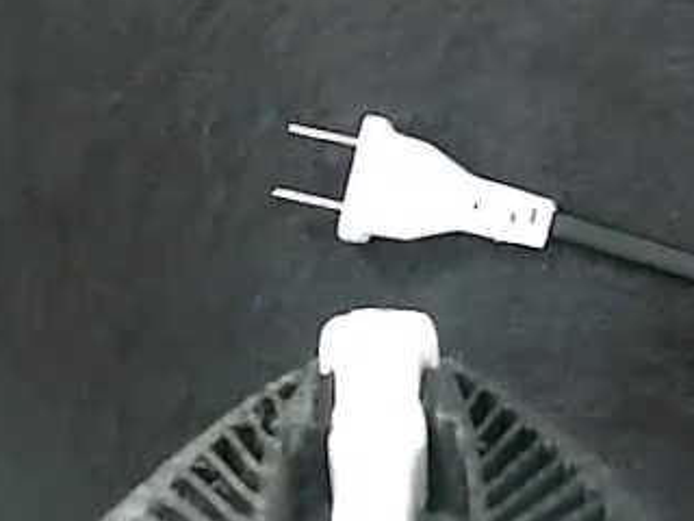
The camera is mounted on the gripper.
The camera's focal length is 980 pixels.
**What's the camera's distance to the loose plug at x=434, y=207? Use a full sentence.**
By my estimate, the loose plug at x=434, y=207 is 7 inches from the camera.

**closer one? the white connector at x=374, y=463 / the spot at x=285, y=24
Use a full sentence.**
For the white connector at x=374, y=463 versus the spot at x=285, y=24, closer to the camera is the white connector at x=374, y=463.

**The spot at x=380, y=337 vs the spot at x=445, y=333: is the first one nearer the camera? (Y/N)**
Y

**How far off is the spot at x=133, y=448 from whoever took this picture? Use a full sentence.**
The depth of the spot at x=133, y=448 is 8 inches.

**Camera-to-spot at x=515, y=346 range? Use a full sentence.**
The picture puts the spot at x=515, y=346 at a depth of 7 inches.

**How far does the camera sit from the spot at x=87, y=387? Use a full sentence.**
The z-distance from the camera to the spot at x=87, y=387 is 8 inches.

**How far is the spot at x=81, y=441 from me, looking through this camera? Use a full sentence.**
The camera sees the spot at x=81, y=441 at a depth of 8 inches.

